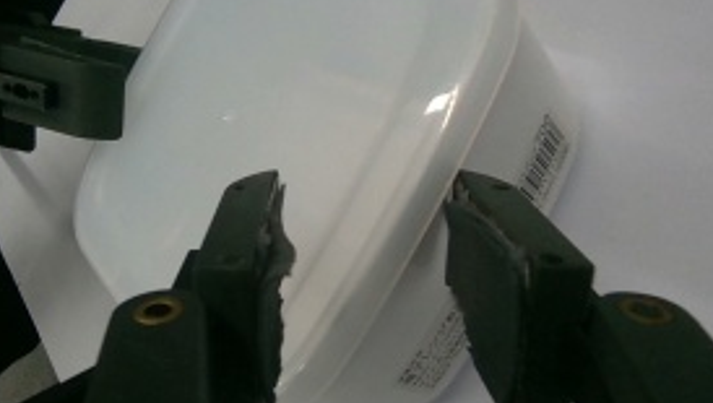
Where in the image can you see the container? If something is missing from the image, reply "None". (290, 81)
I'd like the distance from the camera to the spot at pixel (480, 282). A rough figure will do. 84mm
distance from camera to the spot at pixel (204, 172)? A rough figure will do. 145mm
